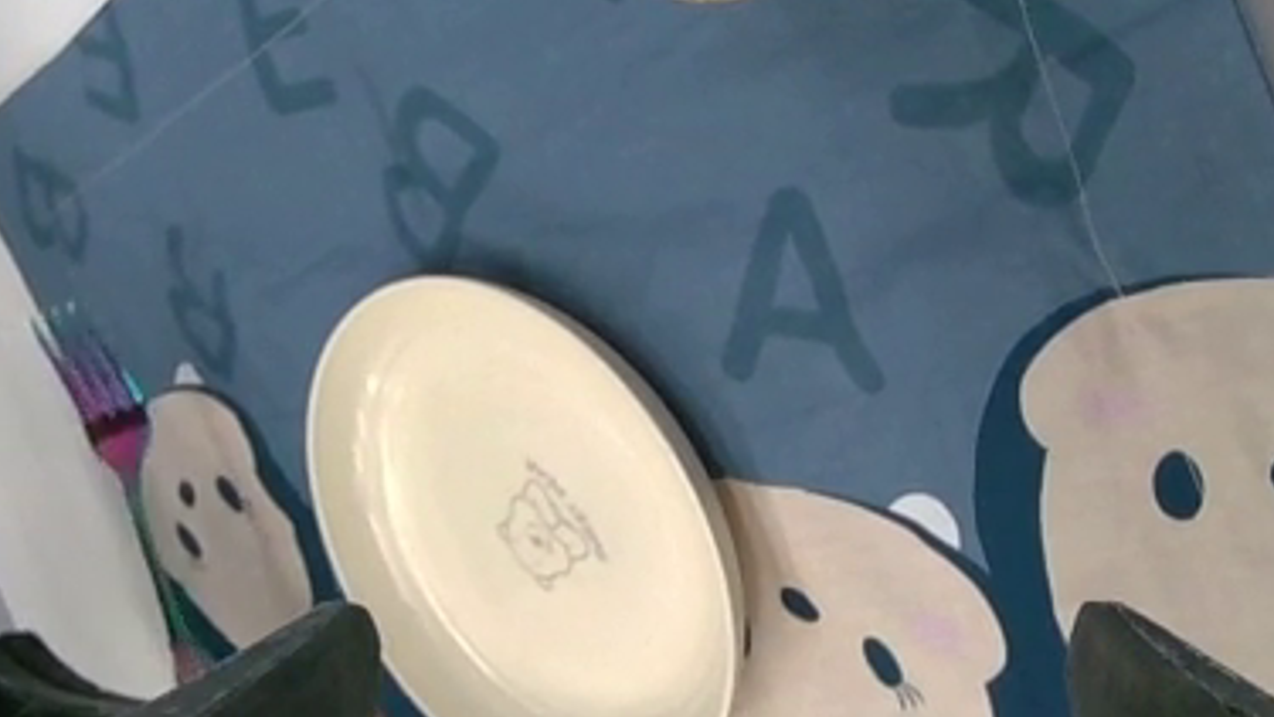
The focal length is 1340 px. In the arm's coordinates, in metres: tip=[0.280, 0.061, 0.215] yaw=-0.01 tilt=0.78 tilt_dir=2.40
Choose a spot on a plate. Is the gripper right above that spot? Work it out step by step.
Plate: pixel (518, 508)
Spot straight below the gripper: (1251, 261)
Offset right in the picture ≈ -0.241 m
Offset up in the picture ≈ -0.130 m
Picture right, in the arm's axes = (cos(yaw), sin(yaw)) = (cos(-0.01), sin(-0.01)) = (1.000, -0.010)
Picture up, in the arm's axes = (-sin(yaw), cos(yaw)) = (0.010, 1.000)
Move = offset right × picture right + offset up × picture up = -0.241 × (1.000, -0.010) + (-0.130) × (0.010, 1.000) = (-0.242, -0.128) m
New position = tip + move = (0.280, 0.061) + (-0.242, -0.128) = (0.038, -0.067) m
Distance to move = √((-0.242)² + (-0.128)²) = 0.274 m
Lined up (within 0.02 m)? 0.274 ≥ 0.02, so no
